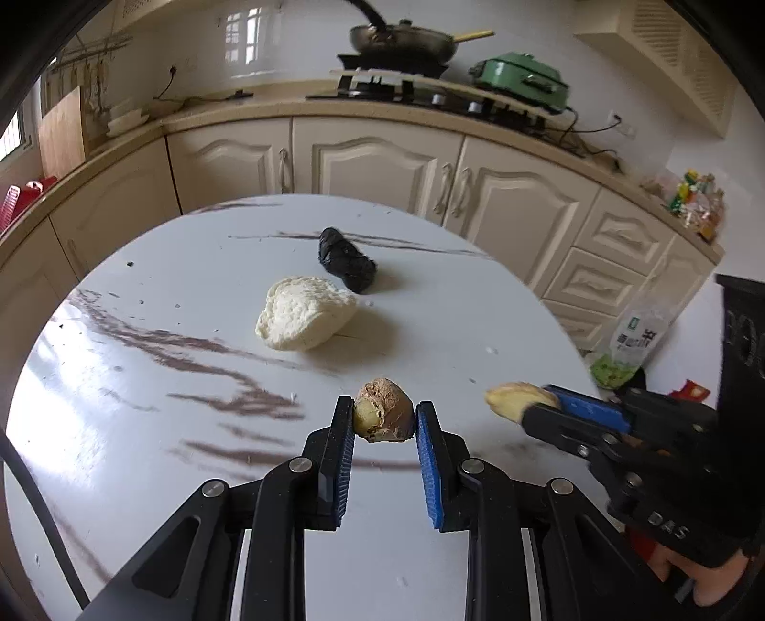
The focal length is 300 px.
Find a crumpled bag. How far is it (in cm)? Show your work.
Location: (348, 259)
Endpoints: (319, 238), (371, 285)
Size in pixels = sqrt((371 - 319)^2 + (285 - 238)^2) = 70 px
True size ≈ 5.5 cm
Depth = focal length * true size / size in pixels = 300 * 5.5 / 70 = 23.6 cm
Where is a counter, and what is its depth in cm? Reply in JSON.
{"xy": [231, 110], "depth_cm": 48.7}
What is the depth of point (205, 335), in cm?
18.6
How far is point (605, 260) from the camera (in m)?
0.741
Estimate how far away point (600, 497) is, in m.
0.136
